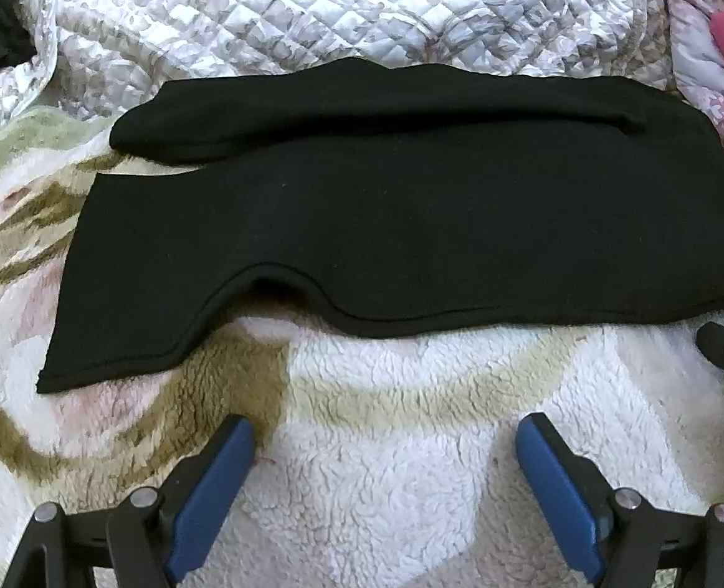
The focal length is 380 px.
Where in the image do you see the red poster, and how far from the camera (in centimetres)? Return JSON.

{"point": null, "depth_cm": null}

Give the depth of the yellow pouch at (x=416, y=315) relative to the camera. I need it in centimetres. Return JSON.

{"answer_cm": null}

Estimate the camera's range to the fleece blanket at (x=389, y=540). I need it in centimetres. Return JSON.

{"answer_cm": 8.9}

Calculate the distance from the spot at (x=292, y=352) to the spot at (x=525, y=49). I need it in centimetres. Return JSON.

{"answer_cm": 45.7}

